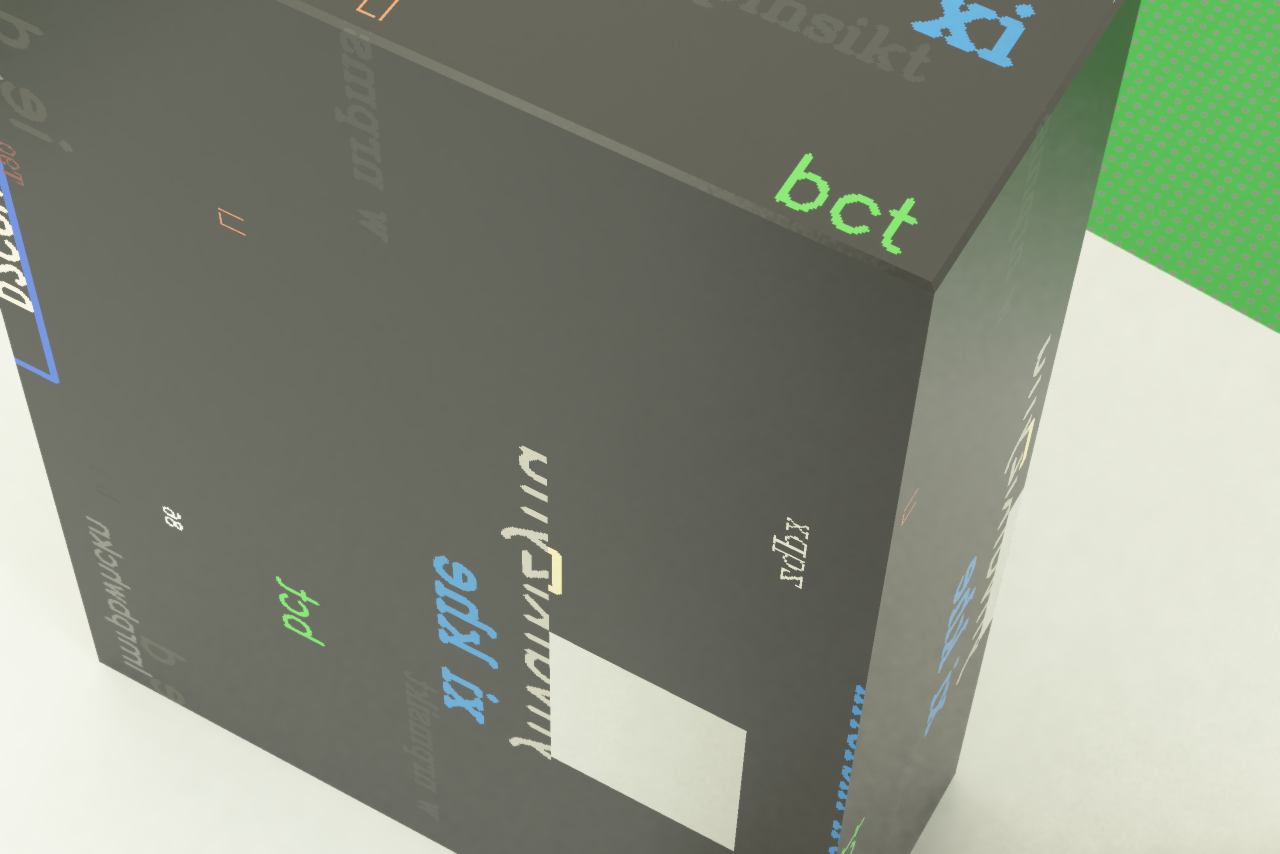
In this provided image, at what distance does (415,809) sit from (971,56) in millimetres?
216

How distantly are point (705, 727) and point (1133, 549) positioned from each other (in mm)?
156

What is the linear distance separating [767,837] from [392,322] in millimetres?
110

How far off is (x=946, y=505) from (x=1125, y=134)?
4.315ft

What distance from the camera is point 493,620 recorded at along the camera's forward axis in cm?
41.9

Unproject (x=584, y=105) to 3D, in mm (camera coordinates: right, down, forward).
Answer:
(-6, -37, 318)

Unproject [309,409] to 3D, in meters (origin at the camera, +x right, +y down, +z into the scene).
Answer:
(-0.048, -0.003, 0.399)

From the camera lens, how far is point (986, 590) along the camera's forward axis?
1.444 feet

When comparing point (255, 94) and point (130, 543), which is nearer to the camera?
point (255, 94)

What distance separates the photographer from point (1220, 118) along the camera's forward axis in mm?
1657

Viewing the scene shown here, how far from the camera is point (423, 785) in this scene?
480mm

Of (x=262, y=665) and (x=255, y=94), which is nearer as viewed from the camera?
(x=255, y=94)

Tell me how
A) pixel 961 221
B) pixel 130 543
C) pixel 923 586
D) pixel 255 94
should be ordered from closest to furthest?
pixel 961 221 < pixel 255 94 < pixel 923 586 < pixel 130 543

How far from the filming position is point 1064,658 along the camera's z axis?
52.2 cm

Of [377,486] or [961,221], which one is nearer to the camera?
[961,221]

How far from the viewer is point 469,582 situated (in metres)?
0.41

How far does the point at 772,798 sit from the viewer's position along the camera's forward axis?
0.41 metres

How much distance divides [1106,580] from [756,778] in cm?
14.3

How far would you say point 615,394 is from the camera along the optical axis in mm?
353

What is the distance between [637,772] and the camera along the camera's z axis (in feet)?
1.42

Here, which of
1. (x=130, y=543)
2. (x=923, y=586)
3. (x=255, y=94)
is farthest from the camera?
(x=130, y=543)

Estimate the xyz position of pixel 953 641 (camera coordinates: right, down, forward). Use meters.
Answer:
(0.049, 0.034, 0.432)
